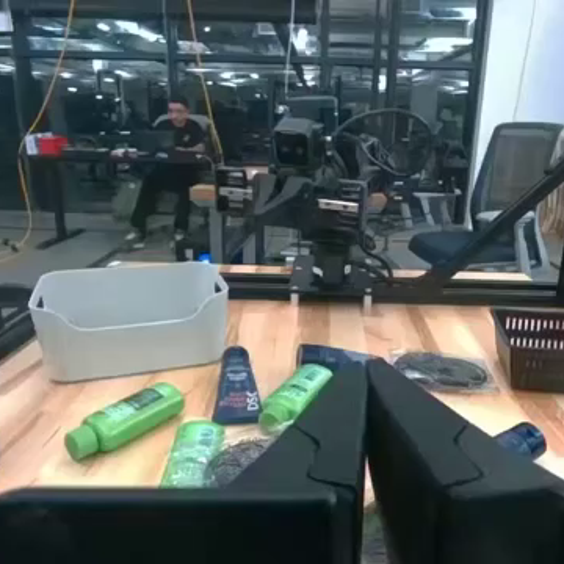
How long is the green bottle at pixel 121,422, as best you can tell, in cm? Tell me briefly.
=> Measured end to end, the green bottle at pixel 121,422 is approximately 10 centimeters.
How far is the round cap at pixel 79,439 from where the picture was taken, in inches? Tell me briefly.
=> The distance between the lens and the round cap at pixel 79,439 is 15 inches.
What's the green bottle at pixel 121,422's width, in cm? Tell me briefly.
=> The green bottle at pixel 121,422 has a width of 3 centimeters.
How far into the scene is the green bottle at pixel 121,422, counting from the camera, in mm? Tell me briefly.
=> Measured from the camera, the green bottle at pixel 121,422 is 406 millimeters away.
